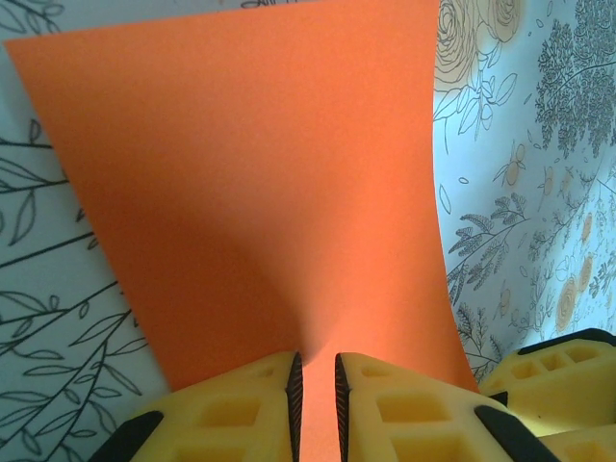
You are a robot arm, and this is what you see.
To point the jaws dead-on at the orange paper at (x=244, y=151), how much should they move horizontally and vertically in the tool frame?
1.6 cm left, 5.3 cm up
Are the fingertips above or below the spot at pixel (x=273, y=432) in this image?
above
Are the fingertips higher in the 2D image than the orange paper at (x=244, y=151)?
no
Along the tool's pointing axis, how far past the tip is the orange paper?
0.8 cm
